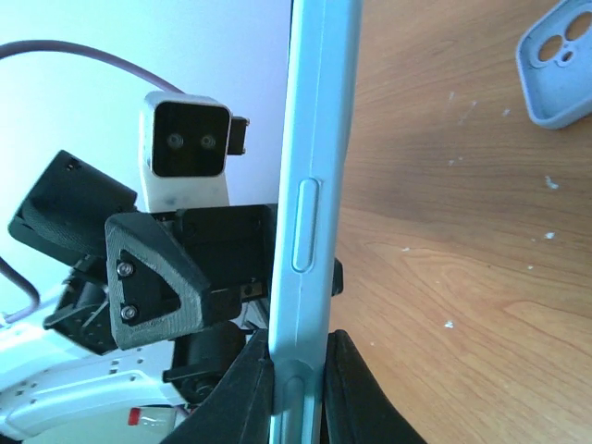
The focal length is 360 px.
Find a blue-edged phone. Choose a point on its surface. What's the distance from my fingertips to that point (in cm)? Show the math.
Where the fingertips would meet: pixel (301, 343), depth ≈ 9.6 cm
Blue-edged phone: pixel (326, 25), depth ≈ 6.3 cm
Forward = object depth - fingertip depth = 6.3 - 9.6 = -3.3 cm
Right of the fingertips ≈ 0.4 cm
Down from the fingertips ≈ -6.7 cm
Total distance = sqrt(forward^2 + right^2 + down^2) = sqrt((-3.3)^2 + 0.4^2 + (-6.7)^2) = 7.5 cm
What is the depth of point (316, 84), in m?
0.065
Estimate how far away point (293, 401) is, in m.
0.073
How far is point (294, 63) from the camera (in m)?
0.065
